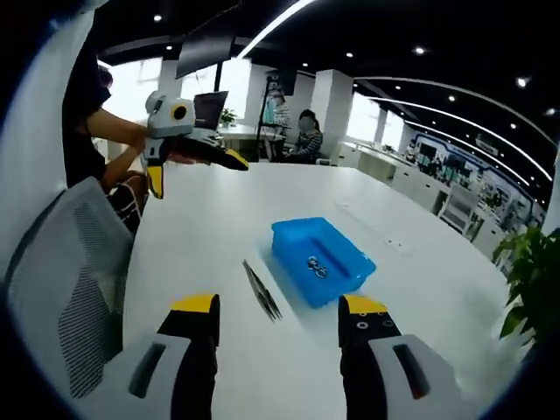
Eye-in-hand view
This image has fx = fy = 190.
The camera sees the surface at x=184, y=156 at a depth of 0.283 meters.
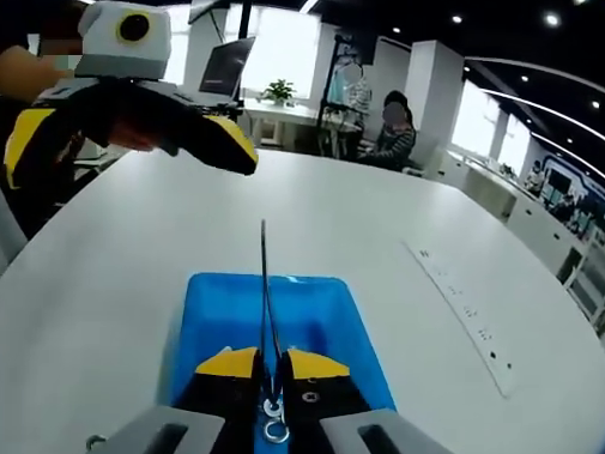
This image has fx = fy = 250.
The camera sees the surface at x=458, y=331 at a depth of 0.241 meters.
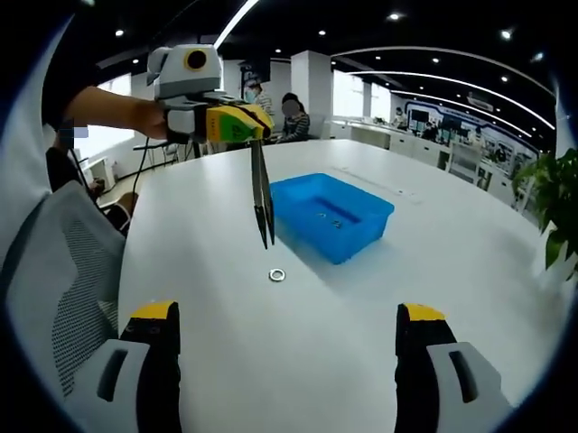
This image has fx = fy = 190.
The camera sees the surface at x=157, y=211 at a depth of 0.341 meters.
